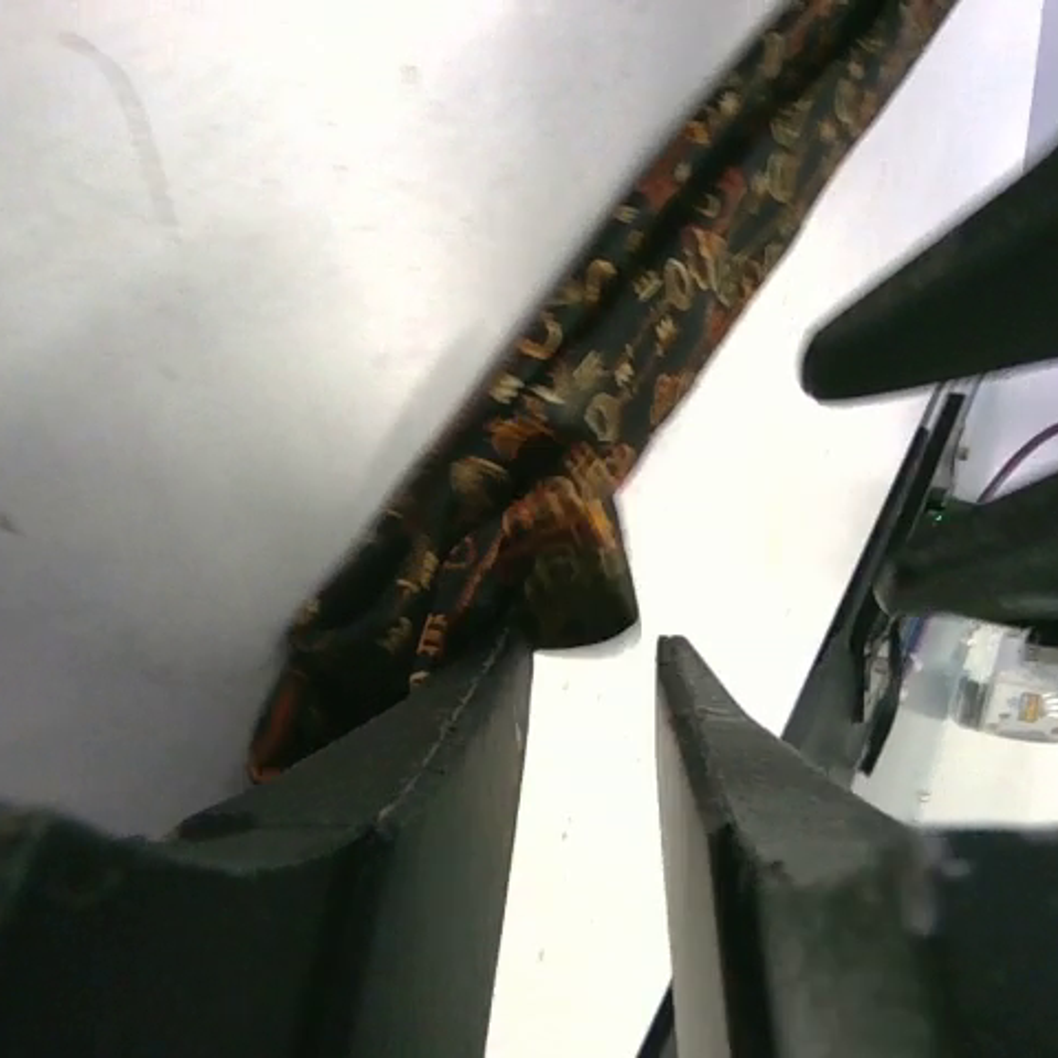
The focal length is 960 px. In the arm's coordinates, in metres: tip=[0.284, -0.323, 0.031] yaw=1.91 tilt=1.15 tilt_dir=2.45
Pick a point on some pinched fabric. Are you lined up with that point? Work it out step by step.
Pinched fabric: pixel (490, 549)
Going straight down, the gripper lands at: (581, 648)
Error right in the picture ~ -0.010 m
Error up in the picture ~ 0.019 m
Picture right, in the arm's axes = (cos(yaw), sin(yaw)) = (cos(1.91), sin(1.91)) = (-0.333, 0.943)
Picture up, in the arm's axes = (-sin(yaw), cos(yaw)) = (-0.943, -0.333)
Move = error right * picture right + error up * picture up = -0.010 * (-0.333, 0.943) + 0.019 * (-0.943, -0.333) = (-0.015, -0.016) m
New position = tip + move = (0.284, -0.323) + (-0.015, -0.016) = (0.269, -0.339) m
Distance to move = sqrt((-0.015)**2 + (-0.016)**2) = 0.022 m
Lined up (within 0.02 m)? 0.022 >= 0.02, so no
